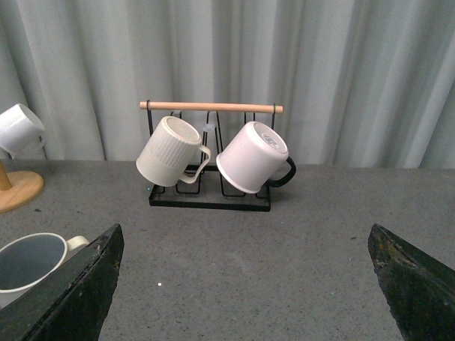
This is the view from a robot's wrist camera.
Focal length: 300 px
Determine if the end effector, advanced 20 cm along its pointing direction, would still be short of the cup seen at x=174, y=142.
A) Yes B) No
A)
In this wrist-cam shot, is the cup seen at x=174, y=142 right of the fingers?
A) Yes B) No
B)
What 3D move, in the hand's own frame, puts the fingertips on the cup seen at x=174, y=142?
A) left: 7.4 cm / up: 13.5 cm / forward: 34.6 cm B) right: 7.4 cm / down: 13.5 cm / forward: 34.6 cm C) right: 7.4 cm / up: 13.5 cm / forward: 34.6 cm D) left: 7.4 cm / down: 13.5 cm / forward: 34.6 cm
D)
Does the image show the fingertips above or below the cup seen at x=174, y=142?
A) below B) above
A)
